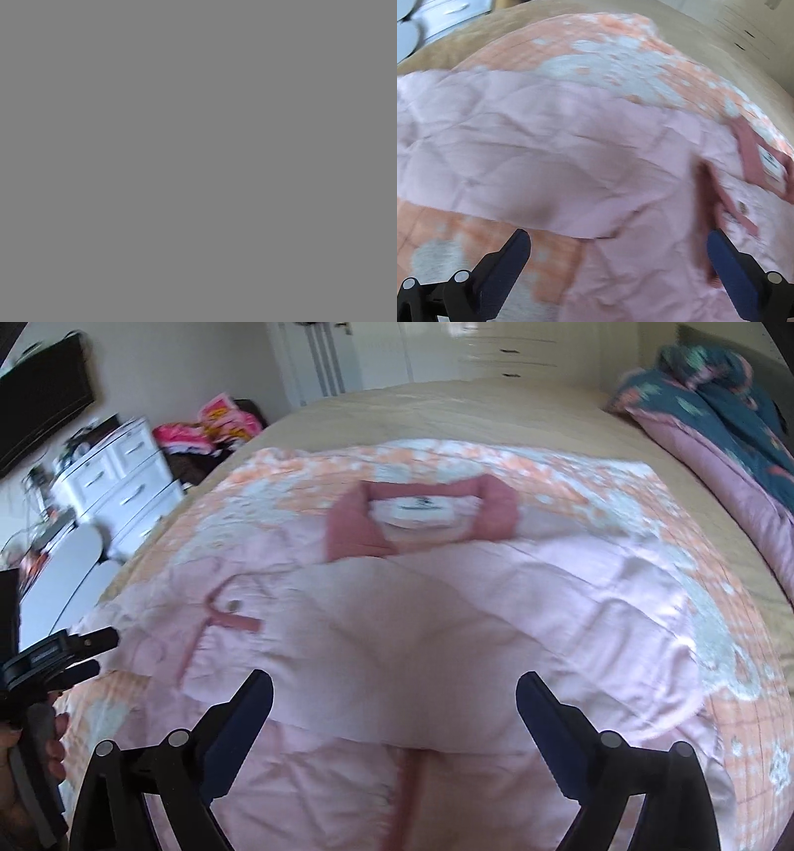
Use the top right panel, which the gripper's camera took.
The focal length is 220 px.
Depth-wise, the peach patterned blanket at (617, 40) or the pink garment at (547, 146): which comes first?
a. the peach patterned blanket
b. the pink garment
b. the pink garment

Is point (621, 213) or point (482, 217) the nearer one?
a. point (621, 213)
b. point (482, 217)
b. point (482, 217)

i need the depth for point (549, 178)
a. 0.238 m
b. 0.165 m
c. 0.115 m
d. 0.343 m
b. 0.165 m

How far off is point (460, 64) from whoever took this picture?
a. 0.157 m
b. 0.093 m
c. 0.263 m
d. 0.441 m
c. 0.263 m

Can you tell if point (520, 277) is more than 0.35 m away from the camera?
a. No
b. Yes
a. No

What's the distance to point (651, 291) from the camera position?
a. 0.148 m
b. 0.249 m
a. 0.148 m

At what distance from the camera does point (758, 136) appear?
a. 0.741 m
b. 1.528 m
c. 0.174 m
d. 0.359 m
d. 0.359 m

